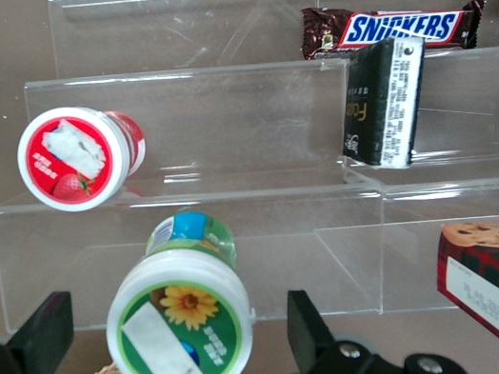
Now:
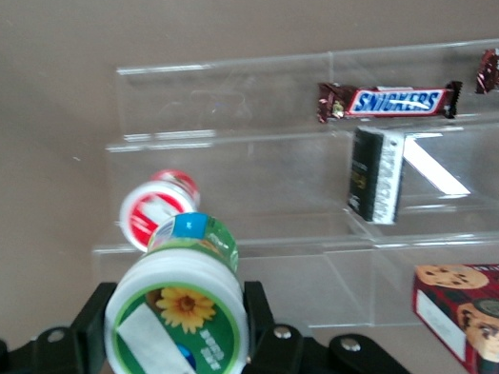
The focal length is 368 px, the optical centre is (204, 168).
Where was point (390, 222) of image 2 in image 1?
[404, 166]
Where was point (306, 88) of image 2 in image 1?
[286, 21]
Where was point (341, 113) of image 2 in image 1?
[331, 45]
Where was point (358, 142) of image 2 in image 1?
[357, 63]
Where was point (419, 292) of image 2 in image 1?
[449, 260]
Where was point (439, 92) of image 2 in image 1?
[455, 14]
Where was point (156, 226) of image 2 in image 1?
[66, 166]
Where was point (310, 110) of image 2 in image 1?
[293, 49]
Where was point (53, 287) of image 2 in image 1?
out of view
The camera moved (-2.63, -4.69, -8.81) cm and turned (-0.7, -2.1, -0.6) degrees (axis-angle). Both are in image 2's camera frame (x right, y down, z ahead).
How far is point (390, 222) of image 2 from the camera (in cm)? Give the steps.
Same point in image 1: (404, 166)
Lens distortion: small
Corrected for the turn = (404, 166) rotated by (0.7, 2.1, 0.6) degrees = (422, 164)
Shift in y = 164 - 222 = -58 px
Pixels from centre = 164 - 168 = -4 px
Depth = (focal length * move down - pixels from centre * move ahead) / shift = (368 * (-4.69) - (-4) * (-8.81)) / (-58) = (-1725.92 - 35.24) / (-58) = -1761.16 / (-58) = 30.4 cm
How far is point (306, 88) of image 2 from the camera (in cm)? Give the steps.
Same point in image 1: (286, 21)
Lens distortion: small
Corrected for the turn = (286, 21) rotated by (0.7, 2.1, 0.6) degrees = (302, 15)
Shift in y = 15 - 88 = -73 px
Pixels from centre = 15 - 168 = -153 px
Depth = (focal length * move down - pixels from centre * move ahead) / shift = (368 * (-4.69) - (-153) * (-8.81)) / (-73) = (-1725.92 - 1347.93) / (-73) = -3073.85 / (-73) = 42.1 cm
